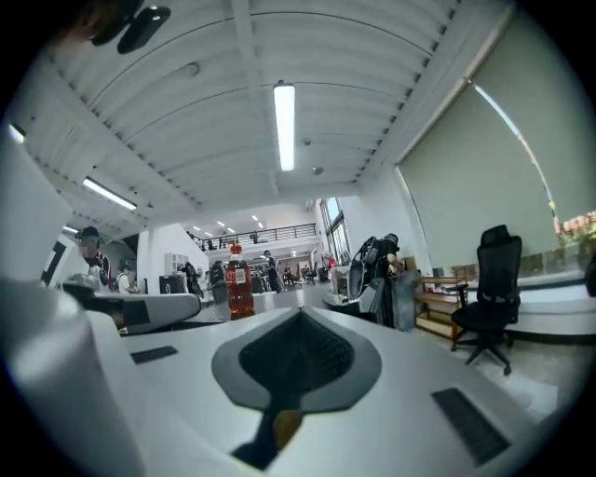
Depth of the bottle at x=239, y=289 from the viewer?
Depth: 0.30 metres.

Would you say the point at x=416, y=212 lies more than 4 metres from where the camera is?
No.

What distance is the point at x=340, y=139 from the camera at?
It's roughly 1.82 metres from the lens.

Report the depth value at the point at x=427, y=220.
About 1.58 metres from the camera.

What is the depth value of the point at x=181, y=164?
Estimated at 1.62 metres.

